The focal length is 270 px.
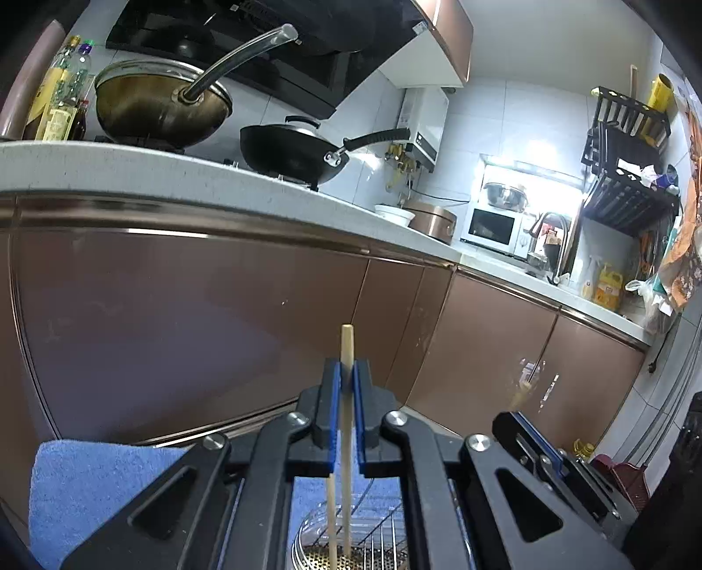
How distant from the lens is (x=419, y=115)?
118.0 cm

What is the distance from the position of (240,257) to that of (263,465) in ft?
0.977

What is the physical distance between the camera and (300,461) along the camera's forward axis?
6.6 cm

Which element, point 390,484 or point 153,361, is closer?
point 153,361

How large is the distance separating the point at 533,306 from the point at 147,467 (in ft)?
3.637

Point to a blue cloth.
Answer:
(88,482)

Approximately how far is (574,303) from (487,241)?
2.467 ft

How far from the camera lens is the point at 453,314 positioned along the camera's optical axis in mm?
1015

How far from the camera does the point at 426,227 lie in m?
1.330

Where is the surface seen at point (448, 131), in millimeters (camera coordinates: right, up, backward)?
(674, 1096, -1473)

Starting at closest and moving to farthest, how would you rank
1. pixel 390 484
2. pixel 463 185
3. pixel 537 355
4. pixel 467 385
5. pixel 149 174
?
pixel 149 174 → pixel 390 484 → pixel 537 355 → pixel 467 385 → pixel 463 185

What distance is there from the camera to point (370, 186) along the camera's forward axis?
4.337ft

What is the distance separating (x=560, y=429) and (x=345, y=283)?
1.024m

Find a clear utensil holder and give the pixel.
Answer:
[307, 539]

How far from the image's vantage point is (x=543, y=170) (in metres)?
1.167

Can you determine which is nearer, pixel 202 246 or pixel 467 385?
pixel 202 246

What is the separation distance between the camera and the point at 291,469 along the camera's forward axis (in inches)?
2.62

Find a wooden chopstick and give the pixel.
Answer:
(348,347)

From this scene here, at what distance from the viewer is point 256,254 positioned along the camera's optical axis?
335 mm

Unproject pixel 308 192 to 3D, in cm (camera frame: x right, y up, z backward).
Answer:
(-5.4, 14.3, -35.2)
